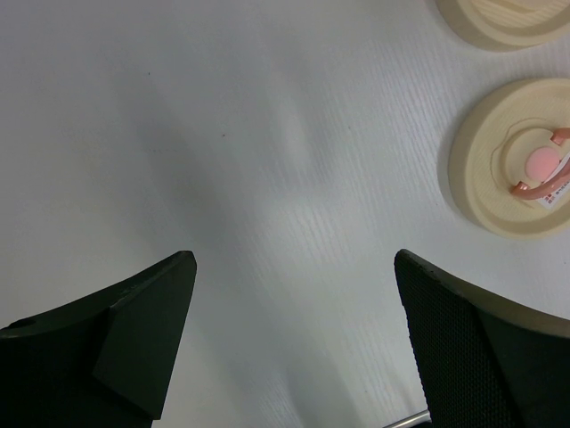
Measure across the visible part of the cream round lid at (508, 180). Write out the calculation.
Real span ≈ 10.8 cm
Edge pixels: (508, 85), (508, 236)
Apparent span = 236 - 85 = 151 px
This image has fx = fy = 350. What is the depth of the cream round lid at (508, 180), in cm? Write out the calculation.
Depth = focal length · real span / apparent span = 350 · 10.8 / 151 = 25.0 cm
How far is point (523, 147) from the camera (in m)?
0.239
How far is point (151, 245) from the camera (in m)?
0.249
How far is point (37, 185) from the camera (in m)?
0.230
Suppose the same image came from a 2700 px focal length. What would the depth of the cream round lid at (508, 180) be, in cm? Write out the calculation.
Depth = focal length · real span / apparent span = 2700 · 10.8 / 151 = 193.1 cm
